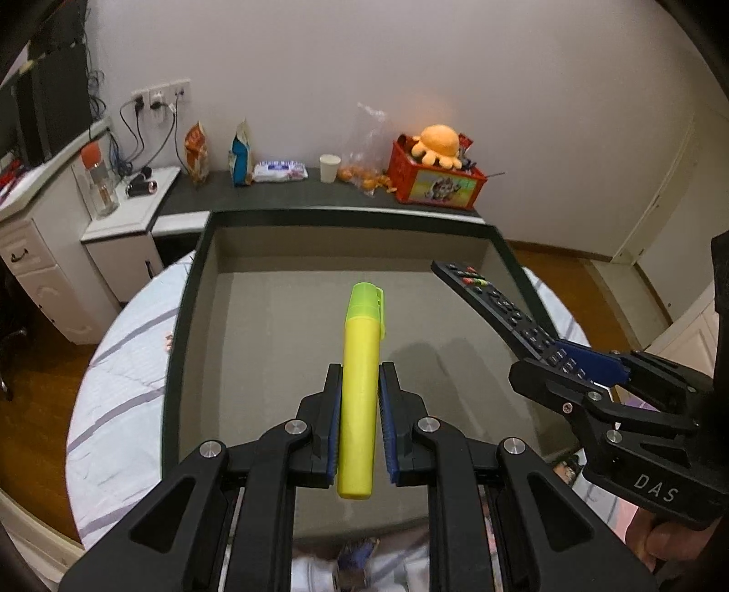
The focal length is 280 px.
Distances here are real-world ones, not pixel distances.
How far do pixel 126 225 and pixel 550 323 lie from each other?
3.285 feet

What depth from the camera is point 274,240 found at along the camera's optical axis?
0.237m

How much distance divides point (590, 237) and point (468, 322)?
2.370m

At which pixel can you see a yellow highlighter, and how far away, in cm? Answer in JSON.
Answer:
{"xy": [362, 378], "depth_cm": 10.5}

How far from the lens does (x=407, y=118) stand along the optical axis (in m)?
0.893

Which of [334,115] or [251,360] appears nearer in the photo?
[251,360]

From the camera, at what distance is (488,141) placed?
3.279 feet

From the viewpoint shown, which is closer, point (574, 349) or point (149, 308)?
point (574, 349)

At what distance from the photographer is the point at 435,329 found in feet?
0.786

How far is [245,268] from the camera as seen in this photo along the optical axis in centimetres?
24.0

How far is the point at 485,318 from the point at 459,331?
108mm

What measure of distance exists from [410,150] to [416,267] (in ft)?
2.668

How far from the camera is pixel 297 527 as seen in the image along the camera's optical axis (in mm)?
128

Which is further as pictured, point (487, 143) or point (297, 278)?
point (487, 143)

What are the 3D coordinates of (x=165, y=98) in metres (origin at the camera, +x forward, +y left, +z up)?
(0.608, 0.670, 0.703)

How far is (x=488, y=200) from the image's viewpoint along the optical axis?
1282 mm

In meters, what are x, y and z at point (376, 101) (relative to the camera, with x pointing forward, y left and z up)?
(0.822, -0.065, 0.710)

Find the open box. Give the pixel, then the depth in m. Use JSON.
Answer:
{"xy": [182, 319], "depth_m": 0.149}

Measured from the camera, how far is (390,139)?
3.142 ft
